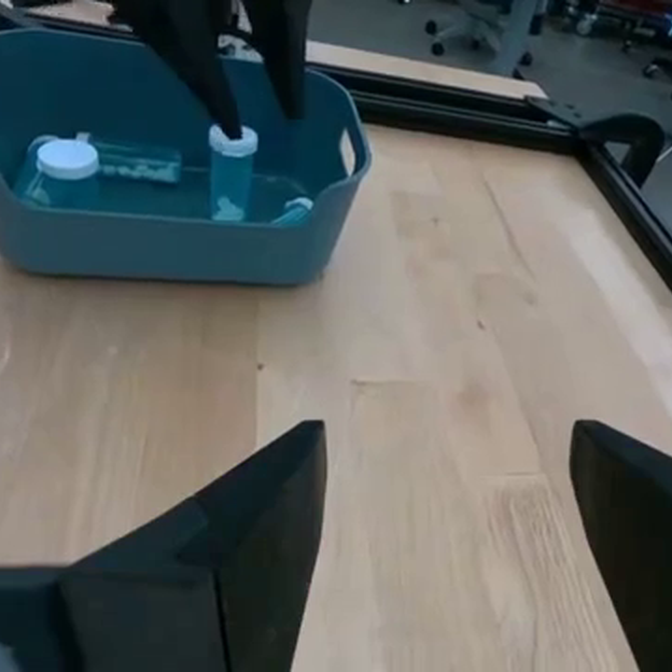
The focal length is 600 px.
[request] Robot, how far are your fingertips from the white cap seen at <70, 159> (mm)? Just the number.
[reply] 267
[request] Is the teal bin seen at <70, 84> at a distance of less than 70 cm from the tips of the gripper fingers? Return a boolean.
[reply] true
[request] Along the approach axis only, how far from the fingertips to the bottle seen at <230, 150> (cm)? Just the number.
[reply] 25.6
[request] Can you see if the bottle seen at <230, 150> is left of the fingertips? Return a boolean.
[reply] true
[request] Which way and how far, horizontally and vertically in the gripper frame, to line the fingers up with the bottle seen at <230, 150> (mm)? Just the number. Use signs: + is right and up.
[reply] -100, 36
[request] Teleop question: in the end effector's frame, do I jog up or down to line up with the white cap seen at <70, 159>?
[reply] up
